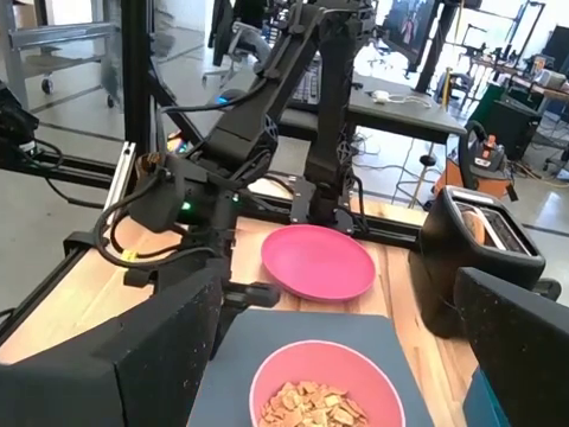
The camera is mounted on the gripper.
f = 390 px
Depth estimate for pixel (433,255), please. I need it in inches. approximately 24.2 in
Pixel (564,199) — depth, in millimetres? approximately 3515 mm
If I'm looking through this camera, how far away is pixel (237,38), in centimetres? approximately 348.5 cm
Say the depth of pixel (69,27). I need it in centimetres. approximately 242.4 cm
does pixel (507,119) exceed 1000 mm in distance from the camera yes
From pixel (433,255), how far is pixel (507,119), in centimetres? approximately 362.3 cm
